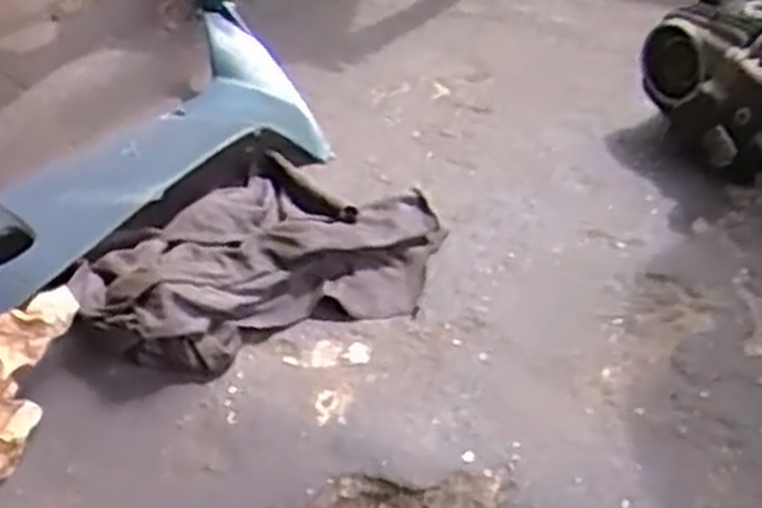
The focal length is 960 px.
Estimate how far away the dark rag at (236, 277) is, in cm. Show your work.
Edge pixels: (80, 316), (429, 205)
Physical size ~ 34.0 cm
Size in pixels = sqrt((429 - 80)**2 + (316 - 205)**2) = 366 px
Depth = focal length * physical size / size in pixels = 960 * 34.0 / 366 = 89.2 cm
